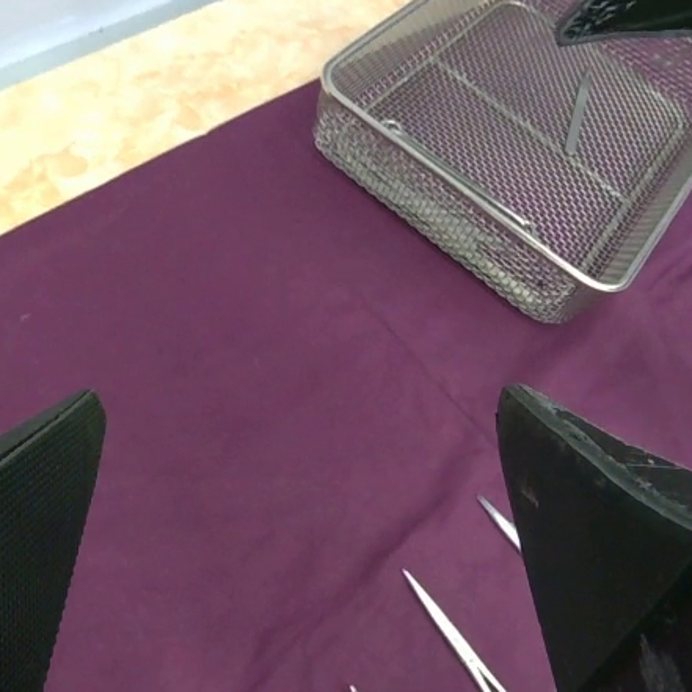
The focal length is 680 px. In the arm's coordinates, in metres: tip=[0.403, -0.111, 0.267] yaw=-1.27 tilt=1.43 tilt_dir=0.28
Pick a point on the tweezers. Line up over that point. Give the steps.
Tweezers: pixel (457, 644)
Spot straight below the gripper: (223, 596)
Error right in the image ~ 0.129 m
Error up in the image ~ -0.021 m
Image right, in the arm's axes = (cos(yaw), sin(yaw)) = (cos(-1.27), sin(-1.27)) = (0.296, -0.955)
Image up, in the arm's axes = (-sin(yaw), cos(yaw)) = (0.955, 0.296)
Move = error right * image right + error up * image up = 0.129 * (0.296, -0.955) + (-0.021) * (0.955, 0.296) = (0.018, -0.129) m
Goal = tip + move = (0.403, -0.111) + (0.018, -0.129) = (0.421, -0.240) m
Distance to move = sqrt(0.018**2 + (-0.129)**2) = 0.130 m
Already lined up (within 0.02 m)? 0.130 >= 0.02, so no
